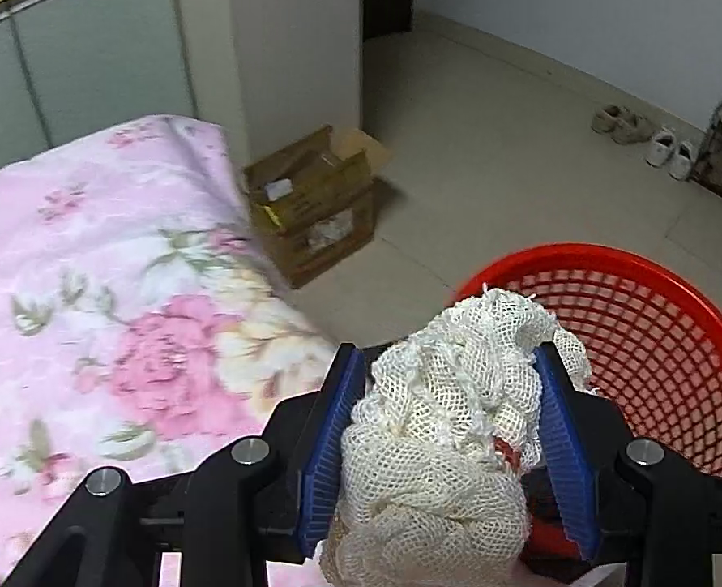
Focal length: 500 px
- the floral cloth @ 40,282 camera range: 27.6 cm.
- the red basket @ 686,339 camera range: 28.8 cm.
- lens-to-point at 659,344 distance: 30.9 cm.
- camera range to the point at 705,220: 125.9 cm.
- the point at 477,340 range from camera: 10.7 cm.
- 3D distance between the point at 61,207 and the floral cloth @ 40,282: 7.5 cm.
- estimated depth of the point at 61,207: 32.4 cm.
